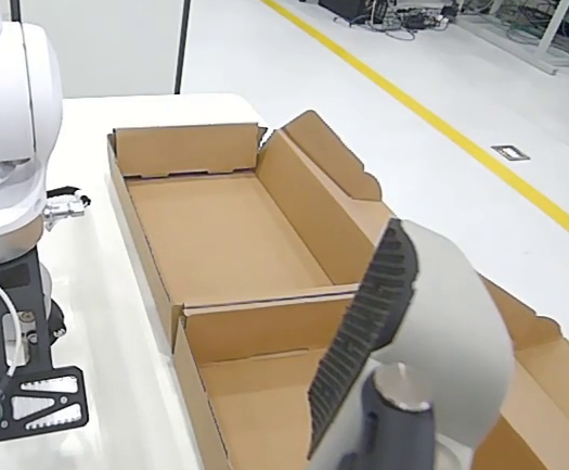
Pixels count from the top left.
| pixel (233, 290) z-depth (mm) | 560 |
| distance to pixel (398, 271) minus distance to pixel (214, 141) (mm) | -614 |
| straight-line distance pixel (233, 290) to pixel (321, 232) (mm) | 137 |
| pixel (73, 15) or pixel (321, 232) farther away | pixel (73, 15) |
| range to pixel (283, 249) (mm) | 639 |
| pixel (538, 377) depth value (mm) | 646 |
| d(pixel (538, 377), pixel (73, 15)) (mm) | 1003 |
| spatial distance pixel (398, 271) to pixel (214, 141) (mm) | 640 |
